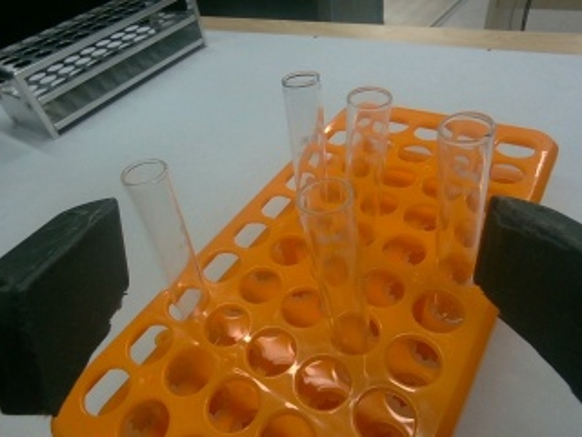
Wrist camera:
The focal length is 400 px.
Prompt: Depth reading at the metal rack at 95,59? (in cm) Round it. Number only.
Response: 43

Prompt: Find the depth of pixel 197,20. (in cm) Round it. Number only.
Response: 51

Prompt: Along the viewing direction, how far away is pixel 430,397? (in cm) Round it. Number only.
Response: 13

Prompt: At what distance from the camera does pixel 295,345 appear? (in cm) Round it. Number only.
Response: 15

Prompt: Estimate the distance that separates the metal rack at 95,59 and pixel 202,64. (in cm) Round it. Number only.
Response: 12

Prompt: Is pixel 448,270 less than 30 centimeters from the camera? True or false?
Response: True.

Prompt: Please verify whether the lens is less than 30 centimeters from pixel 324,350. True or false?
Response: True.

